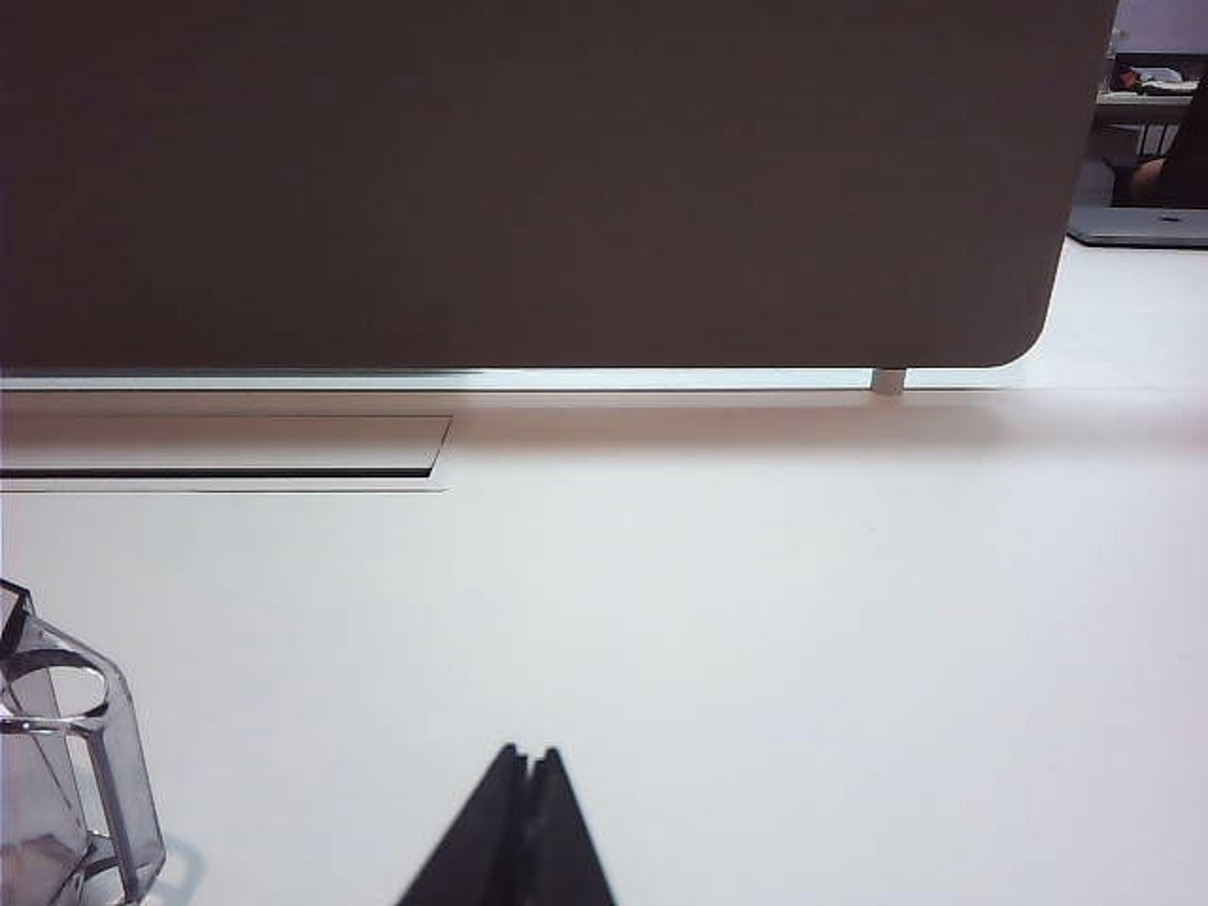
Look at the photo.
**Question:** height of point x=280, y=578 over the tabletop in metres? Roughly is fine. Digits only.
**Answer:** 0.00

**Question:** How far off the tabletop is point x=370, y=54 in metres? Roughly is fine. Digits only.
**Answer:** 0.23

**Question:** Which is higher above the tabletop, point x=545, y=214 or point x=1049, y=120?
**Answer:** point x=1049, y=120

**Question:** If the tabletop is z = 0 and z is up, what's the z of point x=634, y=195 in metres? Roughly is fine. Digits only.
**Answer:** 0.15

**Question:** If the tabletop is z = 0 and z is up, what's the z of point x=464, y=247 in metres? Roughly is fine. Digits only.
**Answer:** 0.11

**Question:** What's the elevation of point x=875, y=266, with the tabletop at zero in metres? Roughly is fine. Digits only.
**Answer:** 0.10

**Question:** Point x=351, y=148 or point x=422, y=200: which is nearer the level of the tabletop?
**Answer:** point x=422, y=200

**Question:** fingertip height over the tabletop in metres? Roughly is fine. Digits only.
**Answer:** 0.17

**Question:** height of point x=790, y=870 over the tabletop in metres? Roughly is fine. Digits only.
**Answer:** 0.00

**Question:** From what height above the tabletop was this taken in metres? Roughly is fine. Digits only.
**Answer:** 0.24

